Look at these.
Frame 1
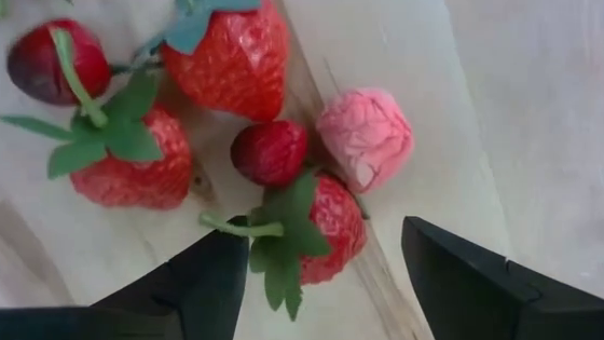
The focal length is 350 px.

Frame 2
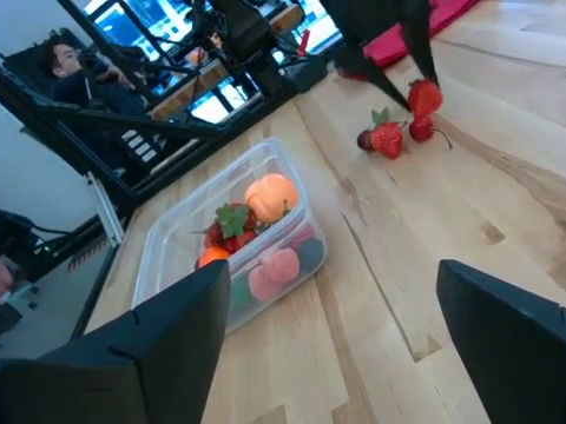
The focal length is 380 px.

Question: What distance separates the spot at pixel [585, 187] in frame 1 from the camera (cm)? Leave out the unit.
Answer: 12.2

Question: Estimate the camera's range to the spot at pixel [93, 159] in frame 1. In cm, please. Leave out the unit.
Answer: 8.2

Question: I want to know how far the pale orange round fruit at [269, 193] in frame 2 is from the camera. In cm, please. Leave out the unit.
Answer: 37.4

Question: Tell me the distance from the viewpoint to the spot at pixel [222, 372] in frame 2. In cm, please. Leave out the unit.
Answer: 29.9

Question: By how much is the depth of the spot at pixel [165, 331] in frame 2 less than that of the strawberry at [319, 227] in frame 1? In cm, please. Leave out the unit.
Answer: 2.7

